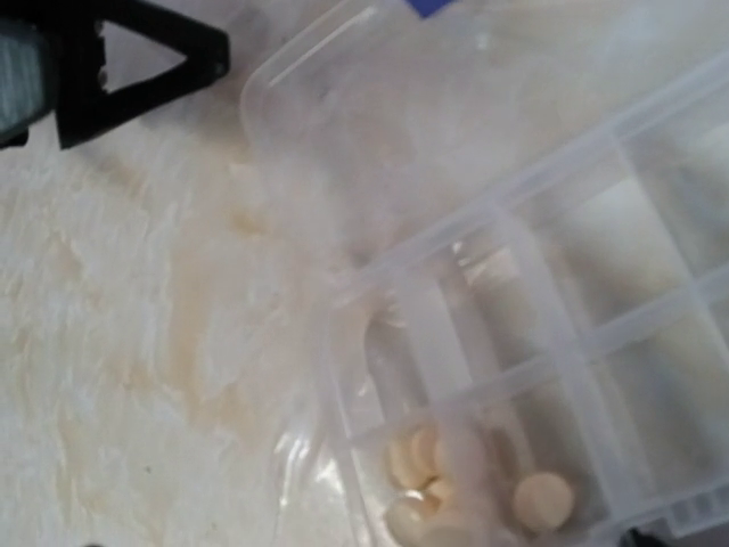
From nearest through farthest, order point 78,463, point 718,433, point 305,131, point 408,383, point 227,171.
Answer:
point 718,433, point 408,383, point 305,131, point 227,171, point 78,463

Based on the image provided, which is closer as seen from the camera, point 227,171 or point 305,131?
point 305,131

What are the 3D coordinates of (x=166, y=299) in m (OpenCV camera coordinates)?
(-0.068, 0.009, 0.201)

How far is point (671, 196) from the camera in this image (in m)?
0.105

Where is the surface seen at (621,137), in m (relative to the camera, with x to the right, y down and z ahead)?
(0.055, -0.029, 0.114)

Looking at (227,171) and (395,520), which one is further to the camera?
(227,171)

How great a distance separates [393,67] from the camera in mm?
158

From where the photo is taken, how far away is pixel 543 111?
4.99 inches

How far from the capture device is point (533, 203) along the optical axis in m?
0.124

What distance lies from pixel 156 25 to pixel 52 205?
0.154m

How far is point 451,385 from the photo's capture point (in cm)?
12.6

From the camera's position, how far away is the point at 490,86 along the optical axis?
137mm

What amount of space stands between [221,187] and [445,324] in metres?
0.102

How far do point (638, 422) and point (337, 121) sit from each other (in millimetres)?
114

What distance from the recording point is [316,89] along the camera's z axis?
6.94 inches

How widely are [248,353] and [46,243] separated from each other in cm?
18.1

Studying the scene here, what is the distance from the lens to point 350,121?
16.4cm

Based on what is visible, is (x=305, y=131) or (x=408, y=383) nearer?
(x=408, y=383)

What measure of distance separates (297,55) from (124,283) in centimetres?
11.2

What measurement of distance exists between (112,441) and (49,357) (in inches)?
2.98

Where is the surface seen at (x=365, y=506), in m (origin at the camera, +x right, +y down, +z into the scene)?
(0.001, 0.055, 0.133)

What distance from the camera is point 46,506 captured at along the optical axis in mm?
229

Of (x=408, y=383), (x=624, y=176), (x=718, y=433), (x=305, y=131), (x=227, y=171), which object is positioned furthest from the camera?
(x=227, y=171)
